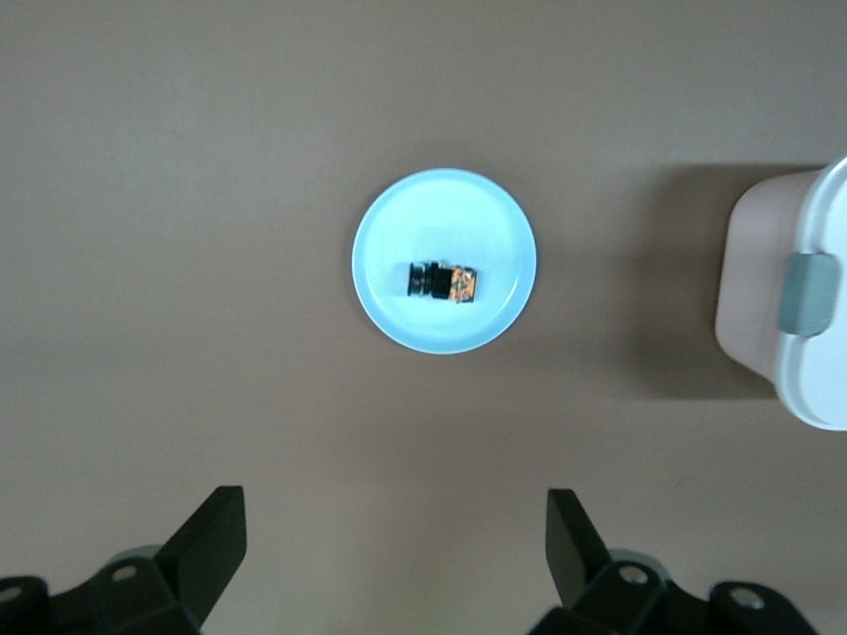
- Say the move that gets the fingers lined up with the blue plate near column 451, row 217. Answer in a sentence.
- Before approaching the blue plate, the arm must first move 3.4 centimetres right and 13.8 centimetres up.
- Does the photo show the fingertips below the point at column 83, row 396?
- Yes.
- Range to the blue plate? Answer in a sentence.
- In camera coordinates, the blue plate has a depth of 52.2 centimetres.
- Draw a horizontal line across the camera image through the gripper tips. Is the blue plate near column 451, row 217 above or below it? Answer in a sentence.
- The blue plate near column 451, row 217 appears above the gripper tips in the camera image.
